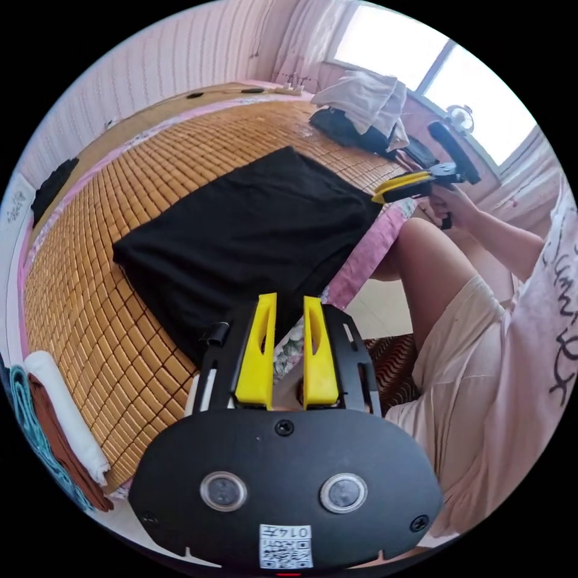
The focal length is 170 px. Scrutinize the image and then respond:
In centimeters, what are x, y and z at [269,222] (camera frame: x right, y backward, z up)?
(-4.8, -32.1, 14.4)

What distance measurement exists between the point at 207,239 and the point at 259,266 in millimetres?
115

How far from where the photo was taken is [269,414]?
0.049 m

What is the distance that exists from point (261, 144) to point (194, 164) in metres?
0.228

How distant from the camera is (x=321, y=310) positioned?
0.108m

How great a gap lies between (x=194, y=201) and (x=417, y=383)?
2.122 feet

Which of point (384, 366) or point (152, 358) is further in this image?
point (384, 366)

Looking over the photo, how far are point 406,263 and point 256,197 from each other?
428mm

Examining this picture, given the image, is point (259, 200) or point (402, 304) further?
point (402, 304)

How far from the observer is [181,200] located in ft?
0.972

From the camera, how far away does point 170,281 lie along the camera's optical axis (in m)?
0.236

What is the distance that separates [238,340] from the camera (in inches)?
3.25

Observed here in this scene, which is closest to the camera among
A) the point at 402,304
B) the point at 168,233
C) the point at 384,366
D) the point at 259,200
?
the point at 168,233

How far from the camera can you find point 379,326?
3.200ft

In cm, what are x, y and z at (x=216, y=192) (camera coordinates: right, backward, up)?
(-17.4, -32.0, 22.9)

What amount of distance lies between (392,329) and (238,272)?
3.513 ft

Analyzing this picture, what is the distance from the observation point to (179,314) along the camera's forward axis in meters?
0.229

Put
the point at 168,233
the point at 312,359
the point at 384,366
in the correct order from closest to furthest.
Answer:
the point at 312,359
the point at 168,233
the point at 384,366

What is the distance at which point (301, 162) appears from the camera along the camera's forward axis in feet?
1.287

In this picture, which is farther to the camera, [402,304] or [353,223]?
[402,304]

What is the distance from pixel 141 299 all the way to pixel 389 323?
119.6cm

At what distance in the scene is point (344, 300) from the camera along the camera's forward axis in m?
0.339

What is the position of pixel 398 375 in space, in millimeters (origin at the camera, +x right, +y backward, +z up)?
(264, -347, -204)
